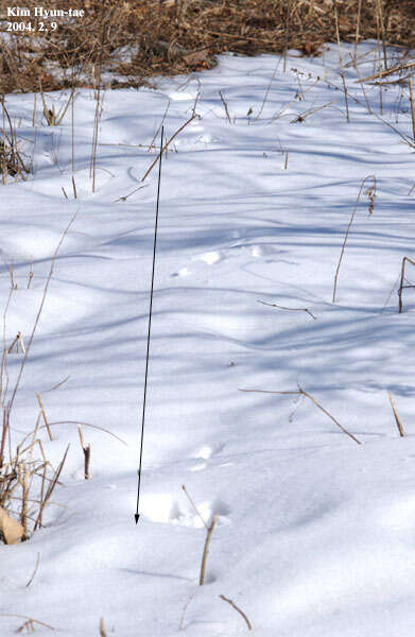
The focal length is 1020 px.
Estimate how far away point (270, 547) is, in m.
1.648
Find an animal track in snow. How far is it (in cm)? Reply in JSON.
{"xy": [183, 511], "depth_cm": 183.3}
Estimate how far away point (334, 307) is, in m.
2.651
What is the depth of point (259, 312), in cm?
265.4
